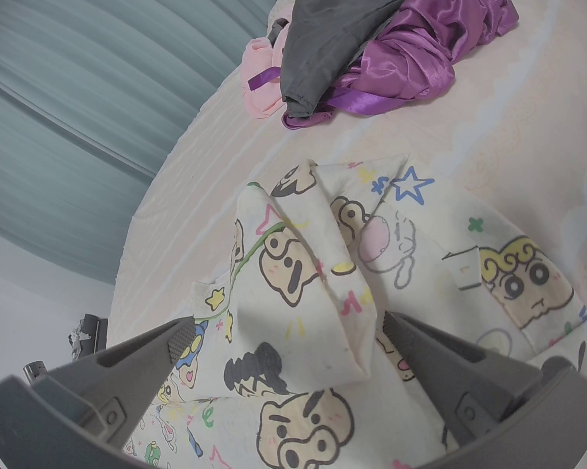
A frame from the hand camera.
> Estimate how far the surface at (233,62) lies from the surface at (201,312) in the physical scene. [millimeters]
Roughly 1502 millimeters.
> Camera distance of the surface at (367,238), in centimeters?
Roughly 11.6 centimeters.
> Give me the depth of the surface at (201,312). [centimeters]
Roughly 16.6 centimeters.
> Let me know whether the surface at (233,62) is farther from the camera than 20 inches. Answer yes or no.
Yes.
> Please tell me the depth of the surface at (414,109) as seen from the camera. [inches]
Roughly 4.6 inches.
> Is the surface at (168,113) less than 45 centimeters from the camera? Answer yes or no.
No.
